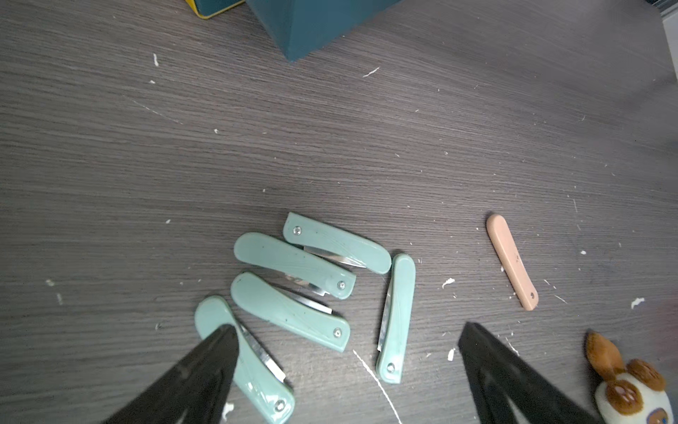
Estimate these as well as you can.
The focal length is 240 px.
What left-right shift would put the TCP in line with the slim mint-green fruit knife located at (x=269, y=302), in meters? Roughly 0.055 meters to the left for the slim mint-green fruit knife located at (x=269, y=302).
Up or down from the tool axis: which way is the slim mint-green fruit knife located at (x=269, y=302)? In the gripper frame, pointing straight at the slim mint-green fruit knife located at (x=269, y=302) requires the gripper to move down.
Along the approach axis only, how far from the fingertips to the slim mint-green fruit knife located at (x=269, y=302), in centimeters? Estimated 6.2 centimeters.
